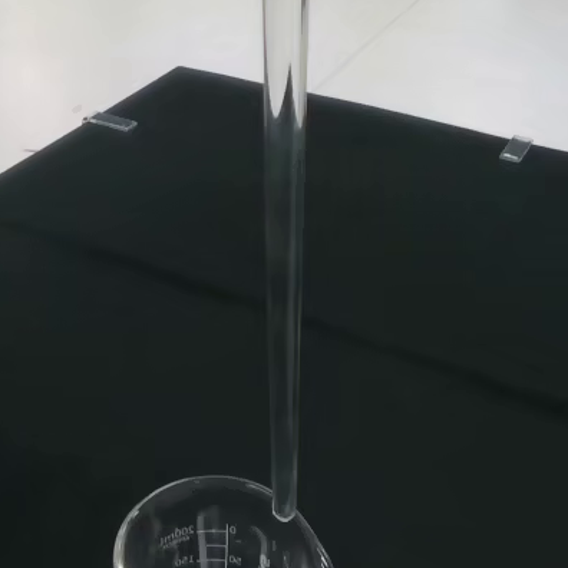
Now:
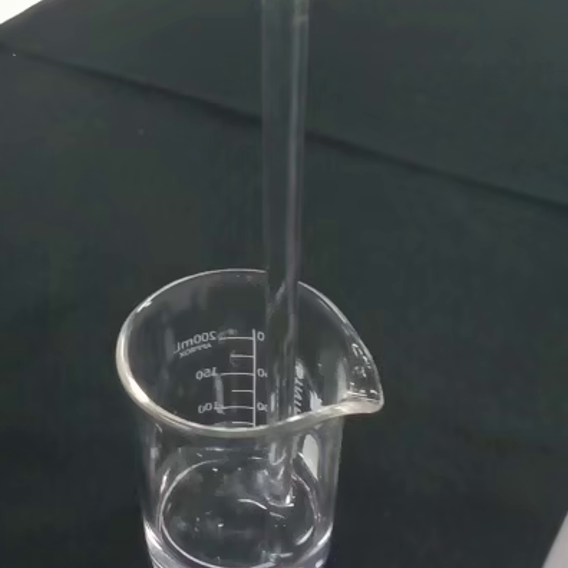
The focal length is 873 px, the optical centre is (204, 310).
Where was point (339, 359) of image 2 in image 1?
[303, 561]
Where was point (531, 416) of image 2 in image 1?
out of view
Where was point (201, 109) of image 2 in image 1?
[166, 278]
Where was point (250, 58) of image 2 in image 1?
[209, 227]
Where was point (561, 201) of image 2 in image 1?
[486, 374]
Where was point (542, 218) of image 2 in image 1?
[471, 391]
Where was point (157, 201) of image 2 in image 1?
[128, 369]
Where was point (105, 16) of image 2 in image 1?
[76, 183]
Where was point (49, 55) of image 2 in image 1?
[25, 221]
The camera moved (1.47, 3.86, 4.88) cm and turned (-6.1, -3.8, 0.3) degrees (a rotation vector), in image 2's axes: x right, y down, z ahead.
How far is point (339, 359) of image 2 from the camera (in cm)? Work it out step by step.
In image 1: (303, 561)
Lens distortion: small
Without the rotation = (303, 561) rotated by (6.1, 3.8, -0.3) degrees = (360, 464)
Shift in y = 464 − 359 = 105 px
Pixels from centre = 464 − 310 = 154 px
Depth = (focal length × move down − pixels from centre × move ahead) / shift = (873 × 3.86 − 154 × 4.88) / 105 = (3369.78 − 751.52) / 105 = 2618.26 / 105 = 24.9 cm
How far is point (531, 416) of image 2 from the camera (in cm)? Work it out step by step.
In image 1: out of view, so can't triangulate
Depth by eye ≈ 34.9 cm
